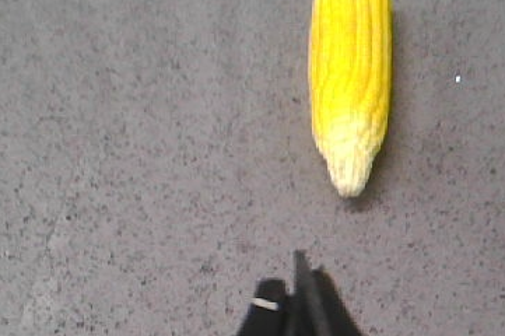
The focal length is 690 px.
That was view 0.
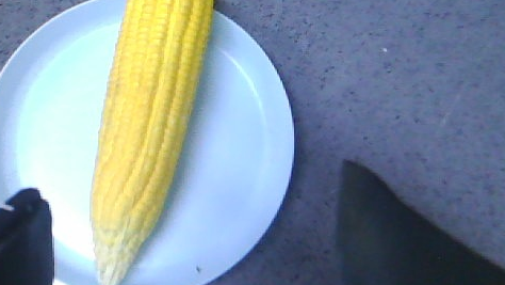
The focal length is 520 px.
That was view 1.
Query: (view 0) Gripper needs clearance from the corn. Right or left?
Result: left
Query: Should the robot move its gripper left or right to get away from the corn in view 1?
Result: right
